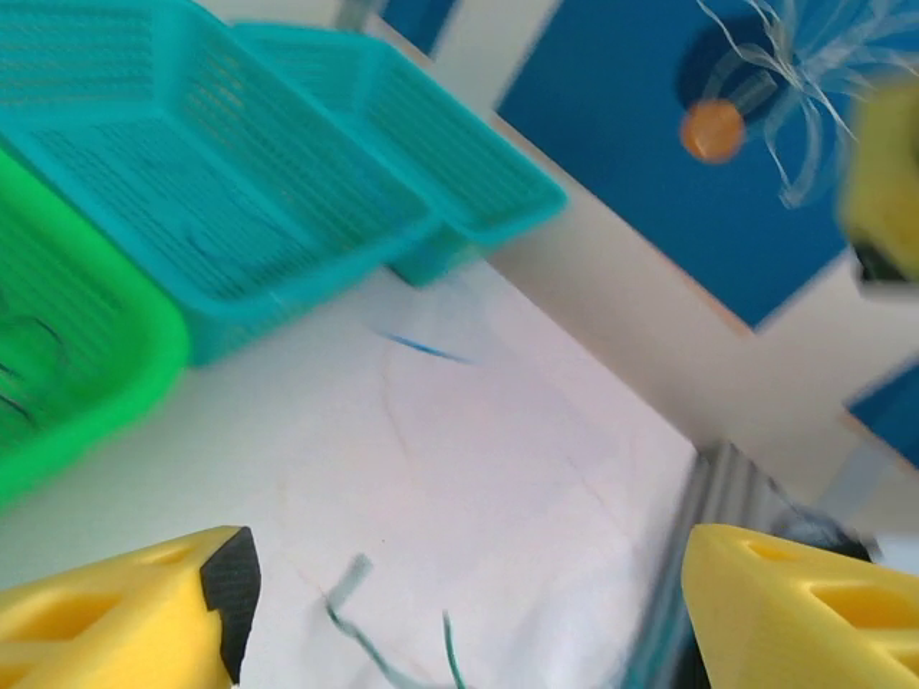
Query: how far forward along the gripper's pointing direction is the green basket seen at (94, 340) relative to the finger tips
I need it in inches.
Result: 8.3 in
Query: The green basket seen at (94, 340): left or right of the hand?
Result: left
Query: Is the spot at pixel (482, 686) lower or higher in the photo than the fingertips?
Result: lower
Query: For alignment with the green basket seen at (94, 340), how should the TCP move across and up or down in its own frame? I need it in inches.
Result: left by 8.1 in, down by 2.4 in
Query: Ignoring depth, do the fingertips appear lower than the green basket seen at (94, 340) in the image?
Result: yes
